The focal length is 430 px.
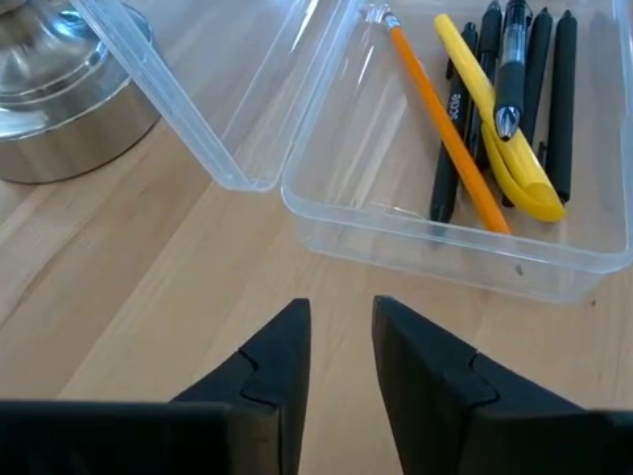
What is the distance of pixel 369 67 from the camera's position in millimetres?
248

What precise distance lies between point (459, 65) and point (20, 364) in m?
0.244

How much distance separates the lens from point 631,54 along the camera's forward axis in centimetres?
23.1

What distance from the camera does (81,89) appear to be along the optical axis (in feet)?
0.660

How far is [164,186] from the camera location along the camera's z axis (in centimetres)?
21.4

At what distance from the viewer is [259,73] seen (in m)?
0.252

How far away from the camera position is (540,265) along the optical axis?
157 mm

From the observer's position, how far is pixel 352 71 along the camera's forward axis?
247 millimetres

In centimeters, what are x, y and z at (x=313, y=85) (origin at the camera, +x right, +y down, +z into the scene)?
(-0.2, -8.4, 23.7)

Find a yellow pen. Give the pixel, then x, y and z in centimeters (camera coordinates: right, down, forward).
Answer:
[533, 188], at (8.5, -1.9, 17.4)

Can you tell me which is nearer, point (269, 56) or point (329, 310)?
point (329, 310)

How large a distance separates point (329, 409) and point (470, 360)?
0.302 feet

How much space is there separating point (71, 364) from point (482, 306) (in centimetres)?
16.5

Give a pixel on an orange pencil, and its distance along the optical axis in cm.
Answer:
(447, 128), 20.4 cm

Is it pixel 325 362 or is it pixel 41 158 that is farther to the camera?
pixel 41 158

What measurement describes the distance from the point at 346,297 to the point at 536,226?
0.280ft

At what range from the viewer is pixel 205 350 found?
16.6cm

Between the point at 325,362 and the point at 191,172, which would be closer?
the point at 325,362

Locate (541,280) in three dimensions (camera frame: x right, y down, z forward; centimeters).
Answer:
(8.4, 1.6, 16.4)
